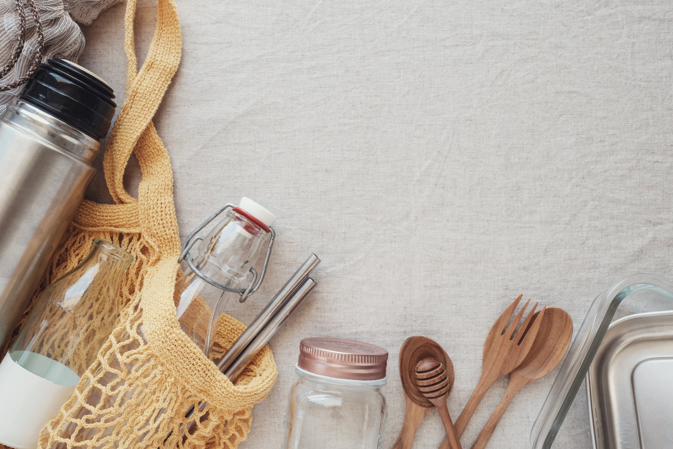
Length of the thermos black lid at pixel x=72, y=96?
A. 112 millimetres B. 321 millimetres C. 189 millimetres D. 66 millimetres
D.
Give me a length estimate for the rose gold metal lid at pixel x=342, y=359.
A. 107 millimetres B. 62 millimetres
B.
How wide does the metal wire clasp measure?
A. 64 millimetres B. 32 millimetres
A.
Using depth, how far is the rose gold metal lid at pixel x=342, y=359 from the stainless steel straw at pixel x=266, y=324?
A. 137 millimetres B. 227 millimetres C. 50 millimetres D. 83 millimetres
D.
